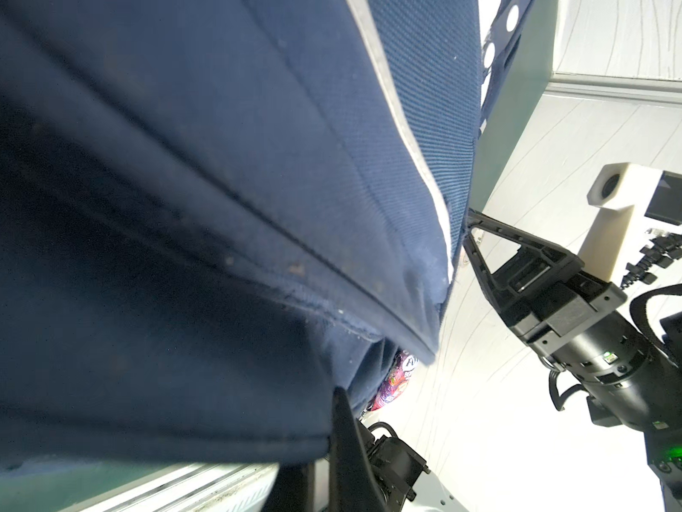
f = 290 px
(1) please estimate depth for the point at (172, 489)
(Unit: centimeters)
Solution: About 26.5 centimeters.
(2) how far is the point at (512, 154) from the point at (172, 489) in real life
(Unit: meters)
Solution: I get 0.827 meters.
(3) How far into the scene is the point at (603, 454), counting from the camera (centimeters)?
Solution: That's 55.9 centimeters.
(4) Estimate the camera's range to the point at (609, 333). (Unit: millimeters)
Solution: Approximately 235 millimeters.
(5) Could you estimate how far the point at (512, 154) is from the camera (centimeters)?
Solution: I'd estimate 69.9 centimeters.
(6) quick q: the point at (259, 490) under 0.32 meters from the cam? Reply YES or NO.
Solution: NO
